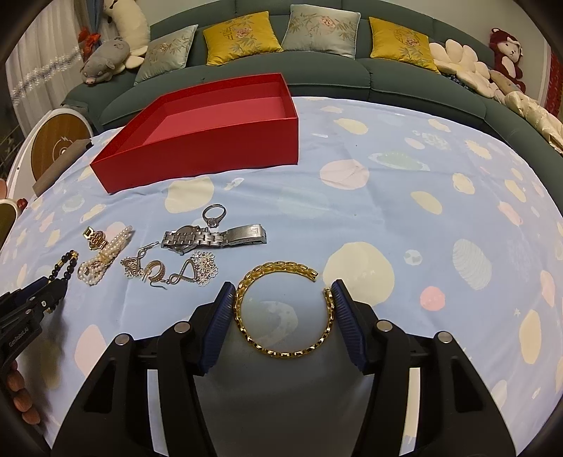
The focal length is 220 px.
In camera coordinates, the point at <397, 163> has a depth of 203 mm.
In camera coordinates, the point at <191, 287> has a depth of 130 mm.
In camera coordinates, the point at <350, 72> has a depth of 671 mm.
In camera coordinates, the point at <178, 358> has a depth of 56 mm.
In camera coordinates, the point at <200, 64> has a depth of 967 mm.
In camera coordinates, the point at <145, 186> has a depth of 201 mm.
